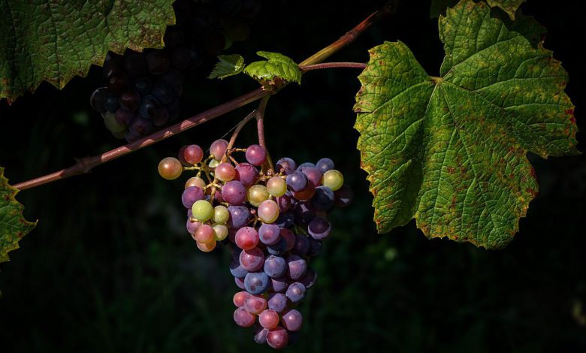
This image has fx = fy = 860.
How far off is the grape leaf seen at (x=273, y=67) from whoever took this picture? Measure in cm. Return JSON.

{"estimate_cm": 54.4}

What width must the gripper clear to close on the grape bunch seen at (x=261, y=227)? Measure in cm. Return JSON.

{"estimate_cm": 11.1}

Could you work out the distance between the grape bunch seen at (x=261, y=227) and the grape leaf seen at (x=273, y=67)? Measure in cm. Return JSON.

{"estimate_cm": 10.8}

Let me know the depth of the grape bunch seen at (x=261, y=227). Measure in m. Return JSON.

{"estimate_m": 0.576}

